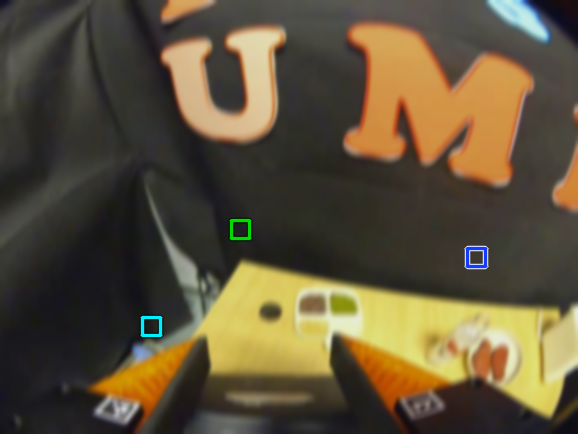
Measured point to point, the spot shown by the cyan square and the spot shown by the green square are 33 inches apart.
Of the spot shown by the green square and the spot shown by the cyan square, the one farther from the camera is the spot shown by the cyan square.
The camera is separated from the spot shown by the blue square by 19 inches.
